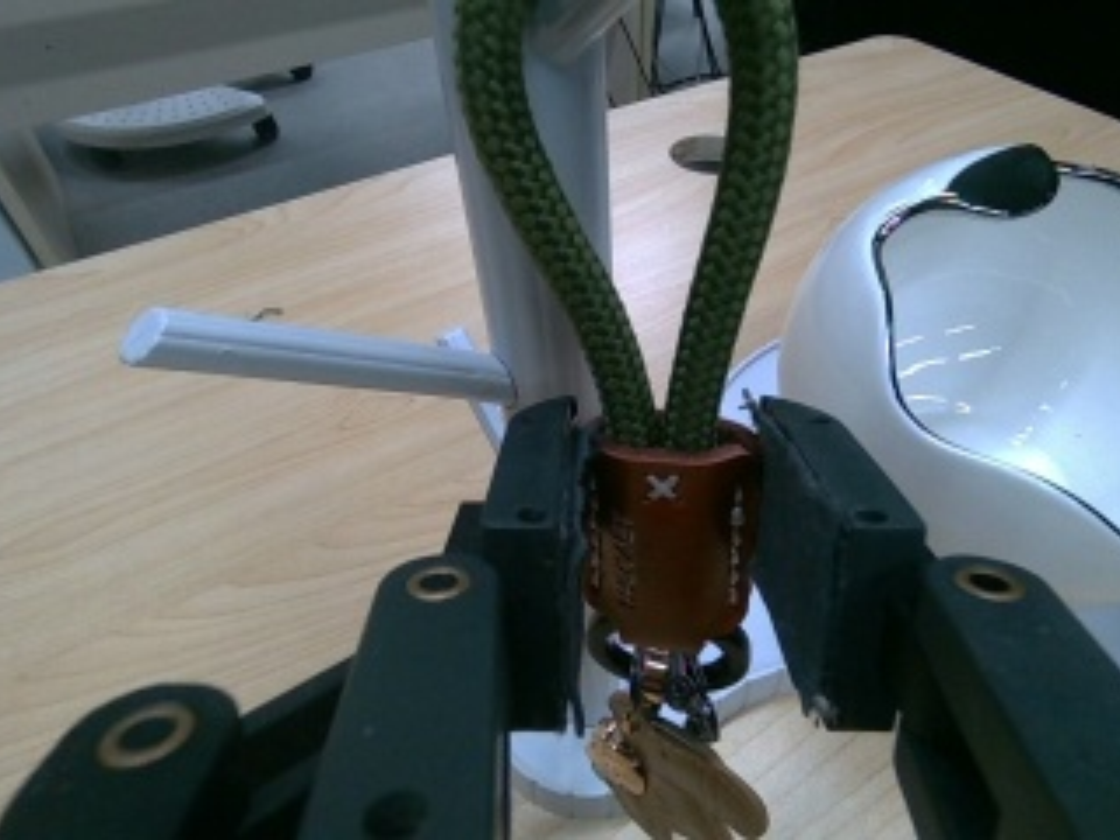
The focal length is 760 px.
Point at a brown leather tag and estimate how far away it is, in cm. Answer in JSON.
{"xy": [677, 498], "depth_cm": 9.2}
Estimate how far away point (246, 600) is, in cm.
24.8
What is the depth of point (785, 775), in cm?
20.8
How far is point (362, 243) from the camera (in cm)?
39.3
